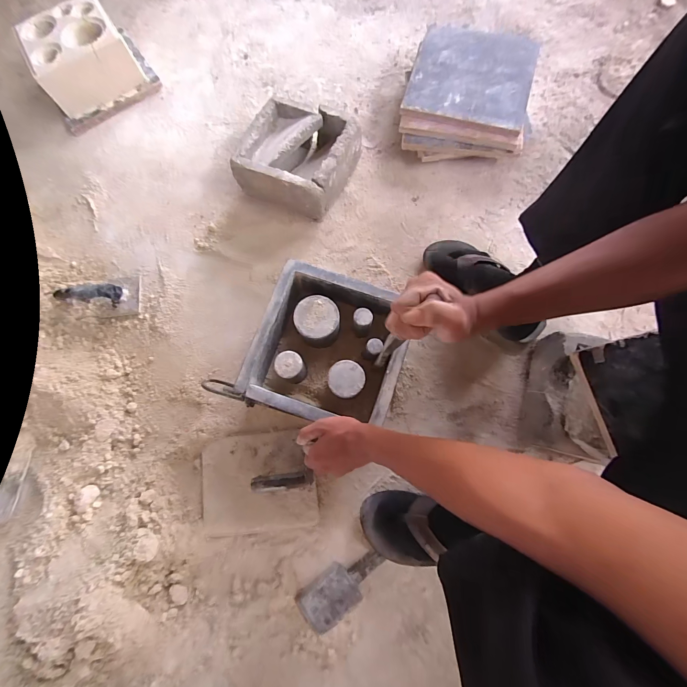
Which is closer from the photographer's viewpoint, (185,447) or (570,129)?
(185,447)

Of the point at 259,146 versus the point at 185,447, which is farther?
the point at 259,146

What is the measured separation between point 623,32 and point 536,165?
0.50 metres

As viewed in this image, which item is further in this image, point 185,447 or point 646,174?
point 185,447

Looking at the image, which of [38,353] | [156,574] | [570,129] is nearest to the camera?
[156,574]

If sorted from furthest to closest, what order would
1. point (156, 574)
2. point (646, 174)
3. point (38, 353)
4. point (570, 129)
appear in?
point (570, 129)
point (38, 353)
point (156, 574)
point (646, 174)

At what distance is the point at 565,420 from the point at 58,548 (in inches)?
33.59

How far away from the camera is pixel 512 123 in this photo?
2.155 ft

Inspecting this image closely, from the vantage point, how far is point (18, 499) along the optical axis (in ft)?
1.90

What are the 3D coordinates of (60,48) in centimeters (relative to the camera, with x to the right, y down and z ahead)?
(-58.1, -60.8, 66.1)

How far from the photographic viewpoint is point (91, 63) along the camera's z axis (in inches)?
26.64

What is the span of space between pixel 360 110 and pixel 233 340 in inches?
24.62

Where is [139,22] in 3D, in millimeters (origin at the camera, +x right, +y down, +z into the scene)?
(-518, -818, 818)

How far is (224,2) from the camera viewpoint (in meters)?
0.82

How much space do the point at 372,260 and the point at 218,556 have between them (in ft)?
2.06

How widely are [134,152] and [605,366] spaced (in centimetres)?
100.7

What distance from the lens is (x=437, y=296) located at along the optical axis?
0.32 meters

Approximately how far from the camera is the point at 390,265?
680mm

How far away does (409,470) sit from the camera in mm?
352

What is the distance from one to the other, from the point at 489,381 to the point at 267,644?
23.39 inches

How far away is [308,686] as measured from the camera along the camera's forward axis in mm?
516

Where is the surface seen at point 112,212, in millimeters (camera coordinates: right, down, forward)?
(-514, -291, 715)

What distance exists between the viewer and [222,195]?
71.8cm
